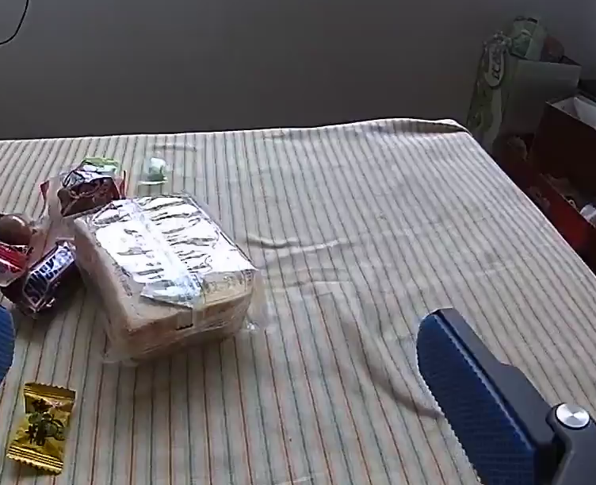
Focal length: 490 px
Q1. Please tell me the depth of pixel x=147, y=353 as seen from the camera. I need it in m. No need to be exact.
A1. 0.24 m

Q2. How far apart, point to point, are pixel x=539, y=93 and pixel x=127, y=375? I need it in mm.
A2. 903 mm

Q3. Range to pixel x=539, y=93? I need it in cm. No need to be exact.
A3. 85 cm

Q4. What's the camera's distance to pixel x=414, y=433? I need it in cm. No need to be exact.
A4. 24 cm

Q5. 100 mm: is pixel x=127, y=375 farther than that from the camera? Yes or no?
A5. yes

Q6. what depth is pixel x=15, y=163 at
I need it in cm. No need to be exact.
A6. 40 cm

